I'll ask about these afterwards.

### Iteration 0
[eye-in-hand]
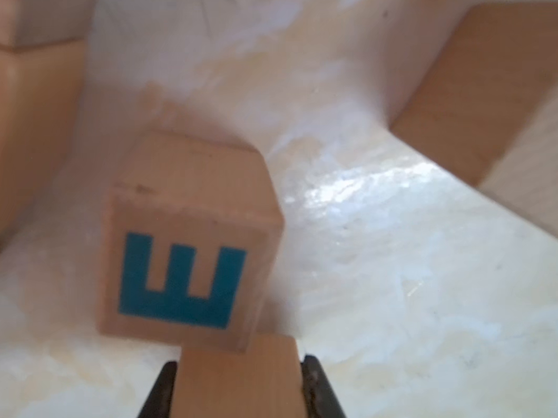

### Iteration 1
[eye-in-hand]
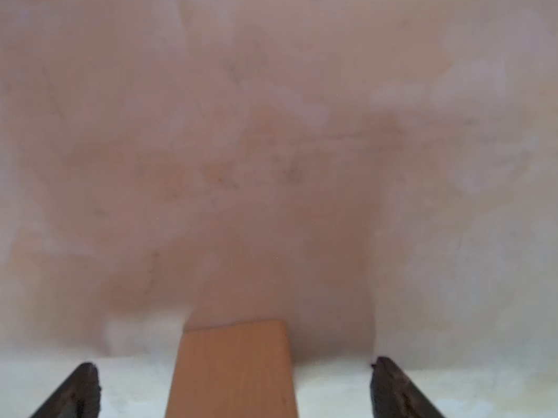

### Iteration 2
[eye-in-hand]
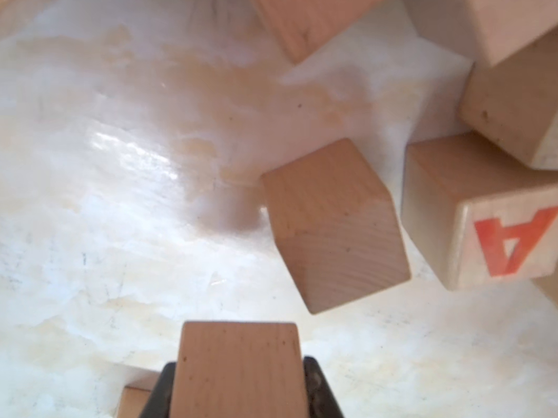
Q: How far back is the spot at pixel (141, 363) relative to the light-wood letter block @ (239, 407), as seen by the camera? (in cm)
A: ~7.8 centimeters
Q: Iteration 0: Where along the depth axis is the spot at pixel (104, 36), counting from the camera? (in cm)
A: ~6.4 centimeters
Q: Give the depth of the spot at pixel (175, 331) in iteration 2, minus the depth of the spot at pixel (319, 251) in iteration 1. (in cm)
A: 5.5 centimeters
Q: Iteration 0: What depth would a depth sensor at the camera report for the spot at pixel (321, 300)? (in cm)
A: ~10.5 centimeters
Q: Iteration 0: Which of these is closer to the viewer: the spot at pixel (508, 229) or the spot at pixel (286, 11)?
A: The spot at pixel (286, 11)
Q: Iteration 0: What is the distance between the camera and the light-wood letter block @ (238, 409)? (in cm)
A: ~7.8 centimeters
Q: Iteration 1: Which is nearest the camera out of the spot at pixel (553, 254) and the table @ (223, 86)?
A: The table @ (223, 86)
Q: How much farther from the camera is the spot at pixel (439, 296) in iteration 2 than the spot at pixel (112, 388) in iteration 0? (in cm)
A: 4.5 centimeters
